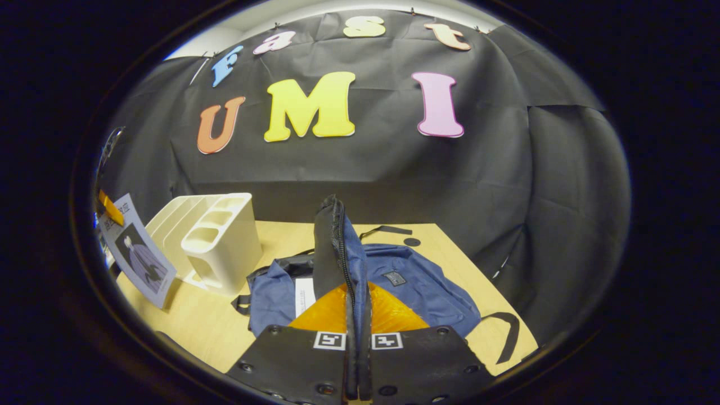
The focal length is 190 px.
depth to the bookshelf seen at (216, 242): 25cm
the schoolbag seen at (416, 287) depth: 31cm
the schoolbag seen at (416, 287)–the bookshelf seen at (216, 242) distance: 37cm
shallower of point (397, 153) and point (361, 198): Point (397, 153)
viewer distance to point (477, 258): 65cm
